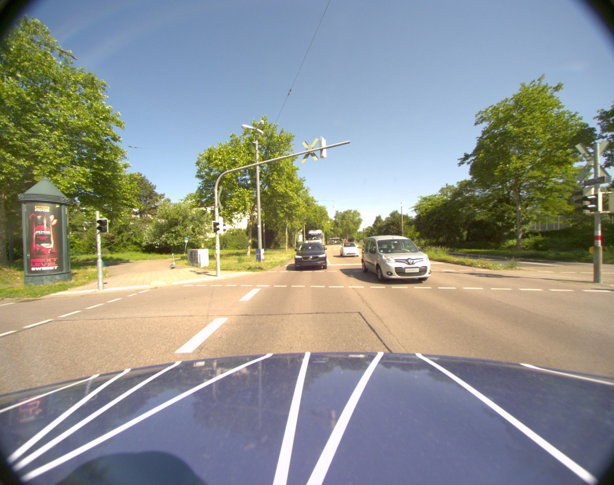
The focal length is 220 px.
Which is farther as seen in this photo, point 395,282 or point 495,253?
point 495,253

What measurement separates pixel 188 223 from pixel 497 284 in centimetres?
3682

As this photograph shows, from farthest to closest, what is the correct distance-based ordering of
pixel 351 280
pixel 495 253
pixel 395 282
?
pixel 495 253 > pixel 351 280 > pixel 395 282

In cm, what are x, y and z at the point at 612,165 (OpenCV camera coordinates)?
(1932, -503, 1369)

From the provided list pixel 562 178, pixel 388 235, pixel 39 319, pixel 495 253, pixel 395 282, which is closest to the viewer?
pixel 39 319

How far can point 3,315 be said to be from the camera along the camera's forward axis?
6251mm

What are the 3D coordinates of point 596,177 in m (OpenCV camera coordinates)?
(8.86, -2.08, 6.63)

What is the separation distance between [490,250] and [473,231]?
11.2 m

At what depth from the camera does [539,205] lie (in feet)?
73.2

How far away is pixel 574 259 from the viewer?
13.9m

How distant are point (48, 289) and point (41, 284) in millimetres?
1627

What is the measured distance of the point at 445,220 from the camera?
104 feet

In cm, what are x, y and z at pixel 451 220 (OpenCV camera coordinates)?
(2009, -337, 3024)

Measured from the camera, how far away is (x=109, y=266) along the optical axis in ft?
70.3

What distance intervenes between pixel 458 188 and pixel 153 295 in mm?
32215

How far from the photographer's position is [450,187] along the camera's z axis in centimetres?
3275

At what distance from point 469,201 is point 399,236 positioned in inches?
1654

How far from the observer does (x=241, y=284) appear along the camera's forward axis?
31.5 feet

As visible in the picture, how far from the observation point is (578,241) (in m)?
18.4

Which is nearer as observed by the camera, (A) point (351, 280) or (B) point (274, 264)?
(A) point (351, 280)

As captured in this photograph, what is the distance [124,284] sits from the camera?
10.9 metres

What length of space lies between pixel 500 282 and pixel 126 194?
2678 centimetres

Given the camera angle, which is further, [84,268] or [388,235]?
[388,235]
